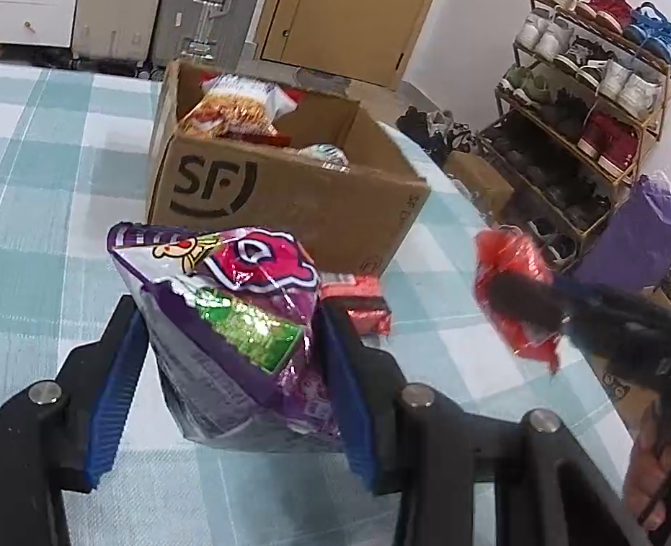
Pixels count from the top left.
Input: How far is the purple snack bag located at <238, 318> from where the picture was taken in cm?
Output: 10.2
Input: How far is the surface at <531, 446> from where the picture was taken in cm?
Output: 7.6
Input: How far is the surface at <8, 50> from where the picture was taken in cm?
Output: 118.5
